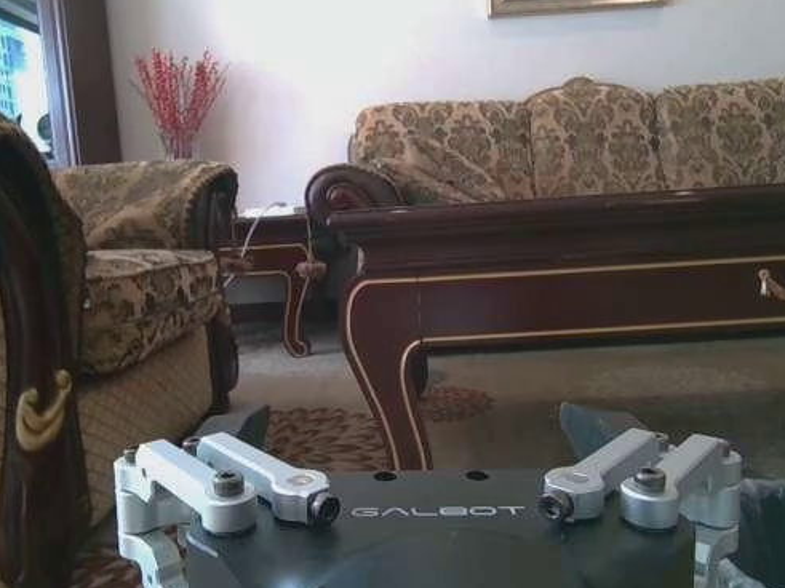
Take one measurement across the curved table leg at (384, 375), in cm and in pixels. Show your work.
True span ~ 9.7 cm
Endpoints: (357, 379), (420, 371)
Apparent span = sqrt((420 - 357)**2 + (379 - 371)**2) = 64 px
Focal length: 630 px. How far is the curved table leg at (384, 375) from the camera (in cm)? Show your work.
Depth = focal length * true span / apparent span = 630 * 9.7 / 64 = 95.5 cm
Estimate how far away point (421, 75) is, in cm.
295.9
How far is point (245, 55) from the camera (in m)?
2.98
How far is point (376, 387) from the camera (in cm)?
96.4
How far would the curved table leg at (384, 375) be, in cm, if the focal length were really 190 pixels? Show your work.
Depth = focal length * true span / apparent span = 190 * 9.7 / 64 = 28.8 cm
